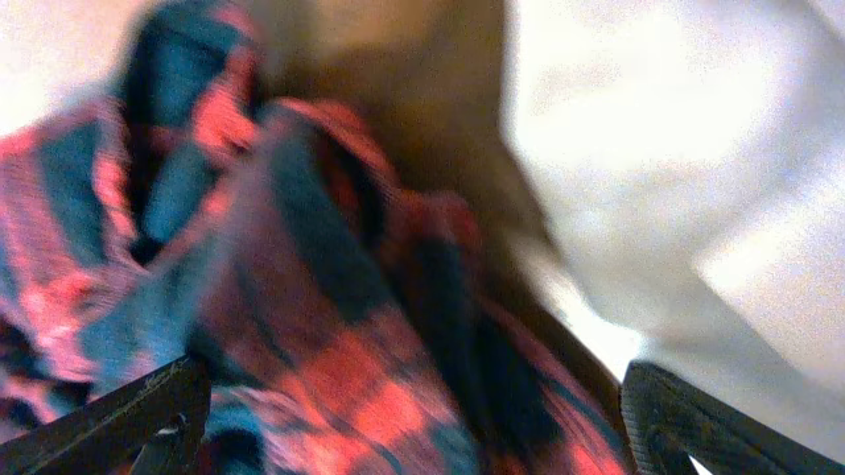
Distance the end effector must still advance to draw even with the plaid cloth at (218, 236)? I need it in inches. Answer: 0.4
How far is the plaid cloth displaced sideways from the gripper fingers? I need it in inches. Answer: left by 1.7
In the end effector frame, what up/down move lines me up with the plaid cloth? I need it in inches. Answer: up by 1.3
